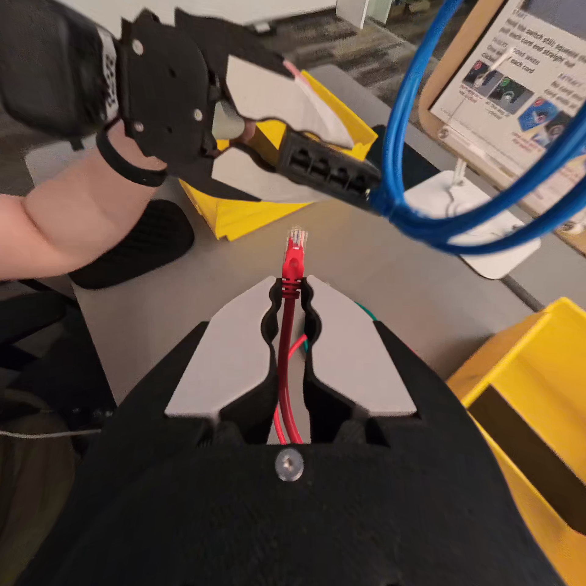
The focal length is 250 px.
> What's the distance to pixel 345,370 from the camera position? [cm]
Roughly 7.5 cm.
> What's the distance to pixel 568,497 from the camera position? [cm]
Roughly 25.1 cm.
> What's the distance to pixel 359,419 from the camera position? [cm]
Roughly 6.4 cm.
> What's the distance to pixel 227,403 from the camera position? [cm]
Roughly 6.6 cm.
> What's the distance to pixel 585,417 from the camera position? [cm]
Roughly 32.6 cm.
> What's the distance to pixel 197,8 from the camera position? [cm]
Roughly 201.7 cm.
